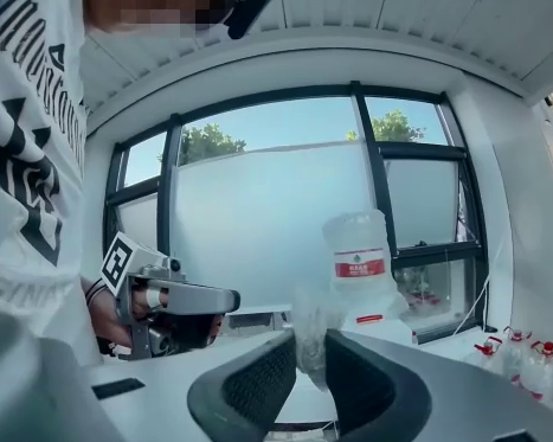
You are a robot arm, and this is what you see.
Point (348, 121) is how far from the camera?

Somewhere near 133.8 centimetres.

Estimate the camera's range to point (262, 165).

Around 141.3 centimetres.

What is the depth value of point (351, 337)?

It's roughly 7.9 centimetres from the lens.

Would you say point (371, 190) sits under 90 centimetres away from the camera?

No

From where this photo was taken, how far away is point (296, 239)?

Around 127.6 centimetres.

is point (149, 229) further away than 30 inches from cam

Yes

